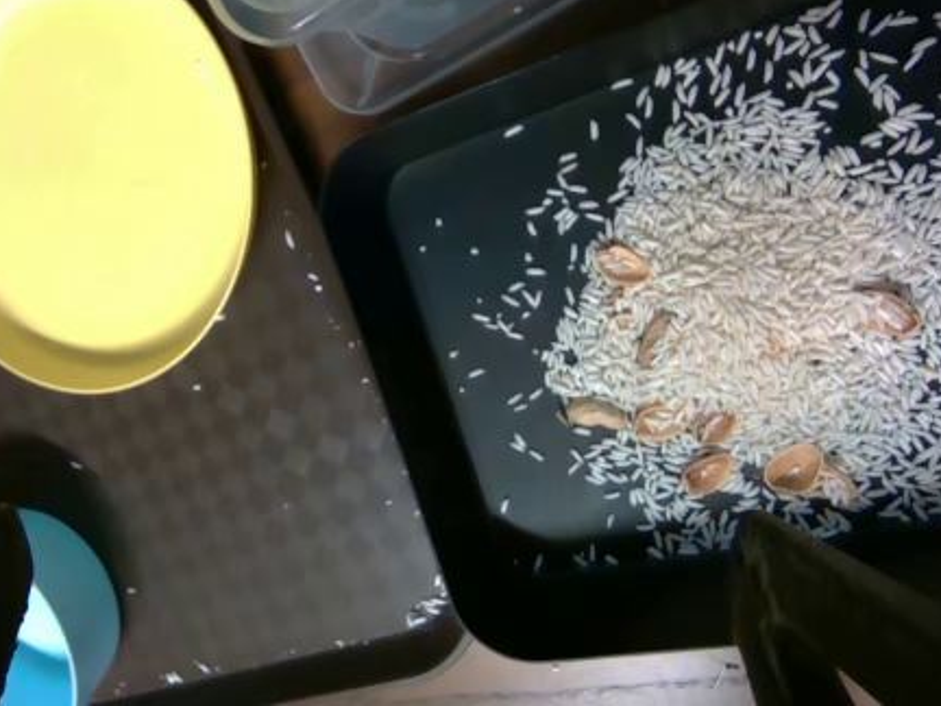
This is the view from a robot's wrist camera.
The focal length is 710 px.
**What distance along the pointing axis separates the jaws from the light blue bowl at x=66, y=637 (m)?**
about 0.143 m

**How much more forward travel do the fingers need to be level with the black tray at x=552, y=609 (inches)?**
about 4.8 in

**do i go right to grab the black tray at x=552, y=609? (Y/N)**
Y

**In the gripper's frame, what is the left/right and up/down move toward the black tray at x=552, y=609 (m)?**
right by 0.068 m, down by 0.139 m

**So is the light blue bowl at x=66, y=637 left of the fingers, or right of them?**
left

